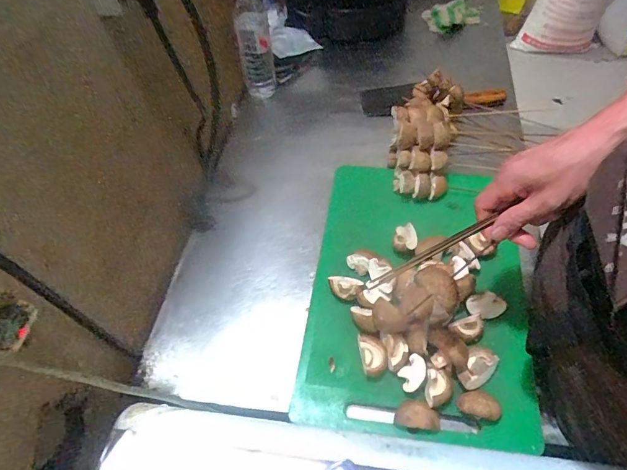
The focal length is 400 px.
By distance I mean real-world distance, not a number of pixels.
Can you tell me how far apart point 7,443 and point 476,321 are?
578mm

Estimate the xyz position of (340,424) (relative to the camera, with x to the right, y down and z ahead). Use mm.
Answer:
(36, 244, 512)

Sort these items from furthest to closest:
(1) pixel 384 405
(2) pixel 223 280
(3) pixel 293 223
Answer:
(3) pixel 293 223
(2) pixel 223 280
(1) pixel 384 405

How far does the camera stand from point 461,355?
49.6 centimetres

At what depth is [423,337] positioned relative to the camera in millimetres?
534

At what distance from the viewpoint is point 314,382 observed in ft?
1.786

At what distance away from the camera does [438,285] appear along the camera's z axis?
16.86 inches

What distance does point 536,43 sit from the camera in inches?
81.57

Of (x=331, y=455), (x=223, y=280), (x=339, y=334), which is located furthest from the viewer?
(x=223, y=280)

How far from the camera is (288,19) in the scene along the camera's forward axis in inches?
38.82

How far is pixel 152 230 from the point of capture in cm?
67.4

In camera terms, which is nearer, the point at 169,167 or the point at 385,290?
the point at 385,290

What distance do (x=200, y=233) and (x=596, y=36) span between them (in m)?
2.390

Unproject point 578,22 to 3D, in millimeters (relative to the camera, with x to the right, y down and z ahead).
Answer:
(1366, -1094, 1970)

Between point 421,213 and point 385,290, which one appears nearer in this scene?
point 385,290

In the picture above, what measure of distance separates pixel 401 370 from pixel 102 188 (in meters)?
0.503

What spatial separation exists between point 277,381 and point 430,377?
22.9 cm

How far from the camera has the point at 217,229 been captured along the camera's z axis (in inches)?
28.37

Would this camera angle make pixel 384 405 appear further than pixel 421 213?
No

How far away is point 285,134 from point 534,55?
189.8 centimetres

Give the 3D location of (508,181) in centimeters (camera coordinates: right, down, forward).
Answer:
(20.2, -5.5, 39.8)

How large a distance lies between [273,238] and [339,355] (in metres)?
0.248

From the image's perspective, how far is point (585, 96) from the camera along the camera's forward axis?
1.983 m
